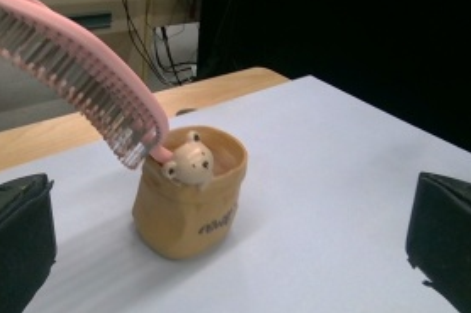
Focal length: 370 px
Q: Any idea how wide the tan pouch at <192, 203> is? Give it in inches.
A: 2.9
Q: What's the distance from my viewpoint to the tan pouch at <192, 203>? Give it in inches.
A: 9.9
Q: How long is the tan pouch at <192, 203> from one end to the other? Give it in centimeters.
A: 10.6
